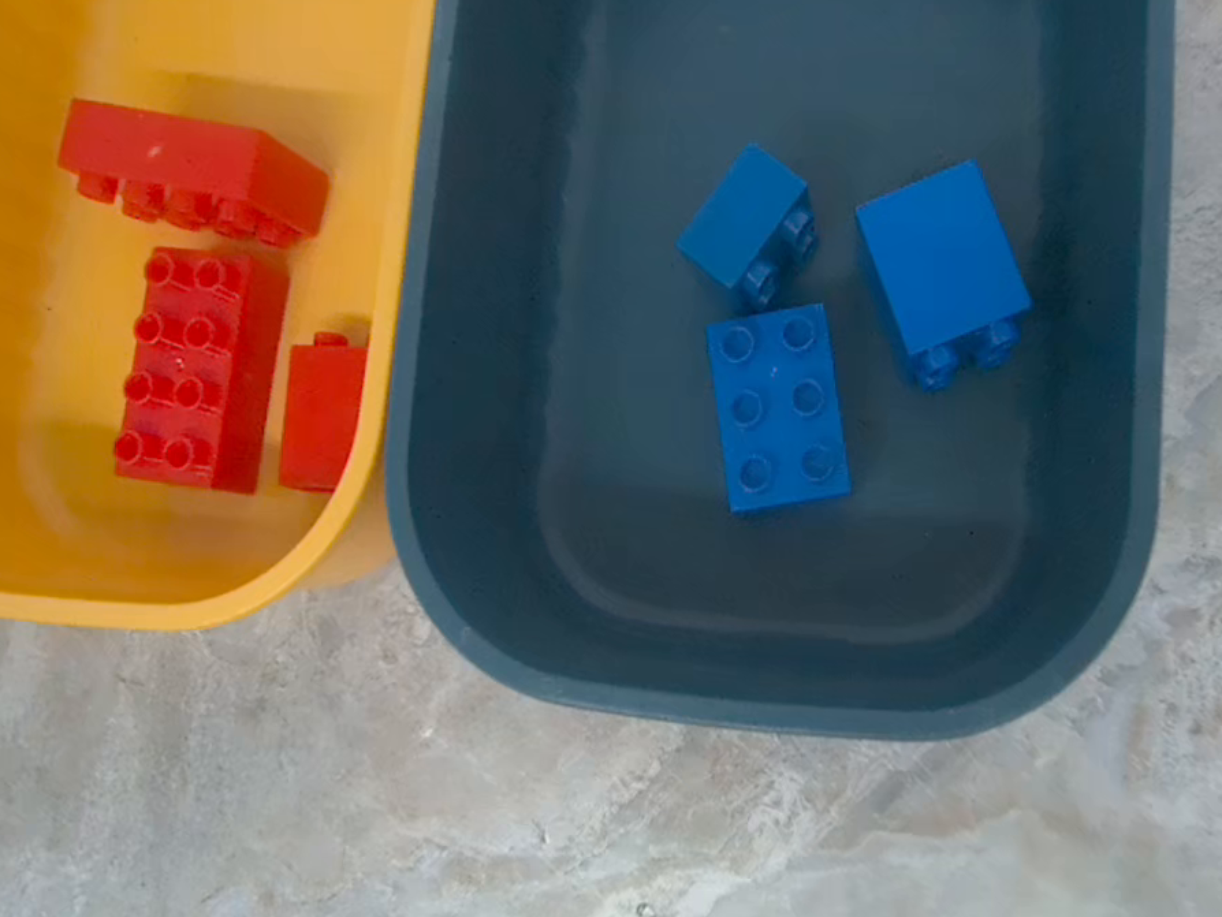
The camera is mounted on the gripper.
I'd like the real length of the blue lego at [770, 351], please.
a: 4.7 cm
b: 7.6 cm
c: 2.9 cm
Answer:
a
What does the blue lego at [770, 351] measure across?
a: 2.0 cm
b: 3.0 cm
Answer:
b
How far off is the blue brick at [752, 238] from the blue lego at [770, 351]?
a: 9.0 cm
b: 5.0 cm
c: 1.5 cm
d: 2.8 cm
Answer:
d
